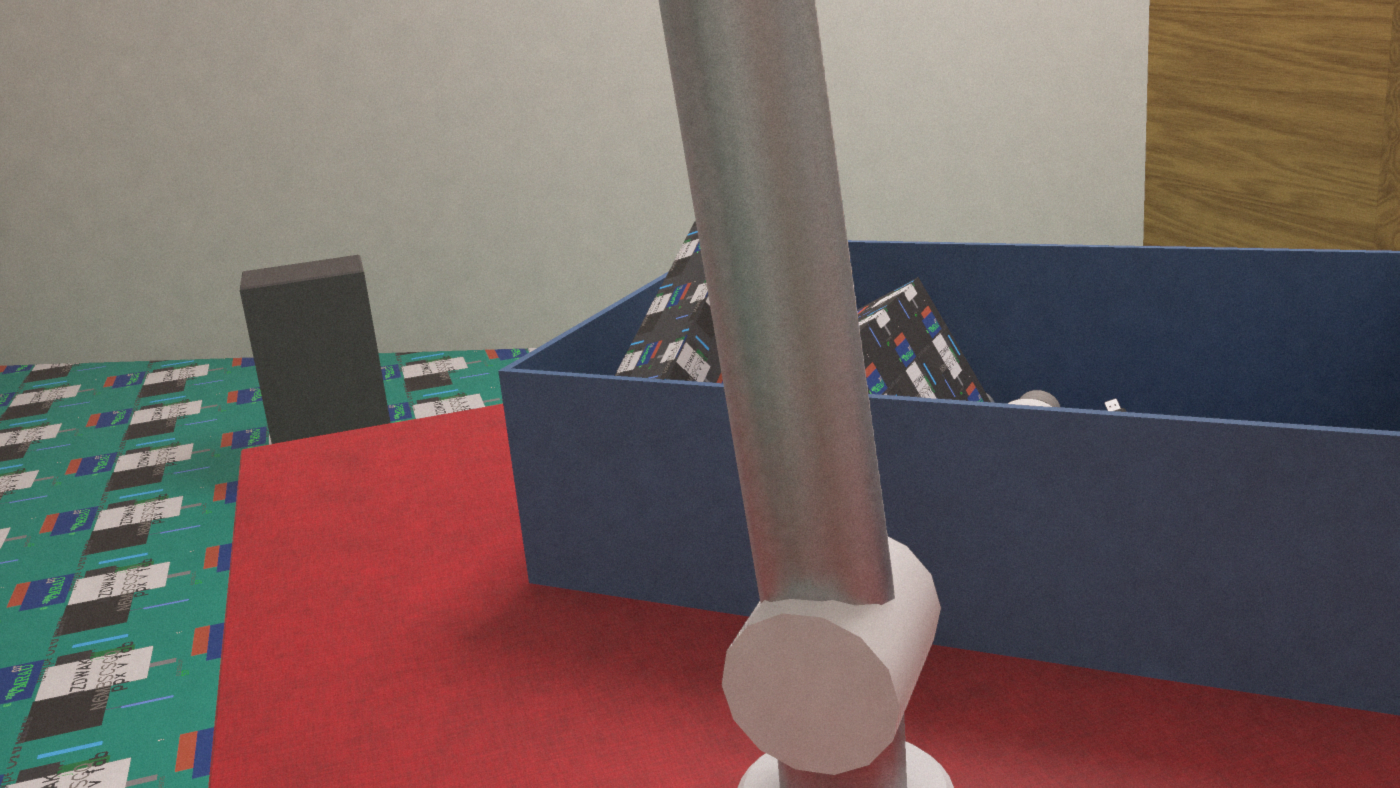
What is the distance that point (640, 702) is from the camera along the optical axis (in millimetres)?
833

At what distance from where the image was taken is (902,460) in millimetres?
832

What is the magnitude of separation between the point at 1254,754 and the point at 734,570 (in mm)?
346

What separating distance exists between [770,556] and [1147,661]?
32.2cm

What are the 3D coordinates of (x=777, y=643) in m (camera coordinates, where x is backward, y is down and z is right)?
(-0.606, 0.114, 0.035)

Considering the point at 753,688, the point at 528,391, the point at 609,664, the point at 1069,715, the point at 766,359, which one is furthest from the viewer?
the point at 528,391

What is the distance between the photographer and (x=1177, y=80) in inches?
92.48

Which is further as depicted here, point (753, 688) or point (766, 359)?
point (753, 688)

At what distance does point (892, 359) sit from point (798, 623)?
40.4 centimetres

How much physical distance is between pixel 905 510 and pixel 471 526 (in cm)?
41.9

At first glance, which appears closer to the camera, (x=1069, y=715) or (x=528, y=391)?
(x=1069, y=715)

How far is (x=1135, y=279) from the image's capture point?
44.19 inches

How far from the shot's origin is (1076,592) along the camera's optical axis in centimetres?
81.2

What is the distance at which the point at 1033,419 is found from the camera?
2.578 ft

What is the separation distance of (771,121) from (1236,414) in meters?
0.734

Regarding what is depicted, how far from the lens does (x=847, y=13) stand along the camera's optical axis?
11.785 feet

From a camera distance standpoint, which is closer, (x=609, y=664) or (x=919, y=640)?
(x=919, y=640)

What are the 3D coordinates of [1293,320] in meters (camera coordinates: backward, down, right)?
(-1.080, -0.060, 0.484)

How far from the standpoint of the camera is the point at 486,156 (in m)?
3.897

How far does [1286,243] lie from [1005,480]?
1.577 meters

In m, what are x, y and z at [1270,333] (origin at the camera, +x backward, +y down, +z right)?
(-1.091, -0.050, 0.470)

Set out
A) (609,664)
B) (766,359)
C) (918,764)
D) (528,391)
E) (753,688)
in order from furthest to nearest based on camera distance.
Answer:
(528,391) → (609,664) → (918,764) → (753,688) → (766,359)

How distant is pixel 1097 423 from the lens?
77.0cm
